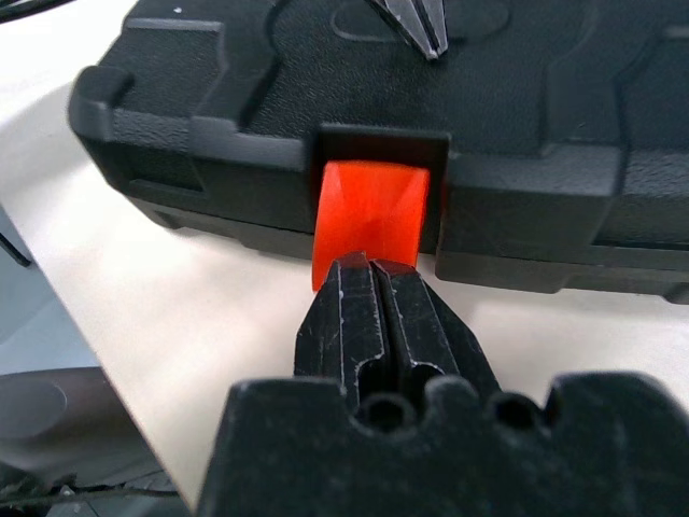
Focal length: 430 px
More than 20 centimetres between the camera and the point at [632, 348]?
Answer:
nope
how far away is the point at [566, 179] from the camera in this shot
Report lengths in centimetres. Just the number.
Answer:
9.6
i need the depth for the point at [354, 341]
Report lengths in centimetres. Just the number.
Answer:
6.8
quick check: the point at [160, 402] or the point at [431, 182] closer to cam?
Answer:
point at [431, 182]
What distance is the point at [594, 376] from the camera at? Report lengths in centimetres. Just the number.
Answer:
6.1
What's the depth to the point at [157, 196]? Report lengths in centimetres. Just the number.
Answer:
14.0
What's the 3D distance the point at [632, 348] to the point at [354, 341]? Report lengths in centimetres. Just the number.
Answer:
9.9
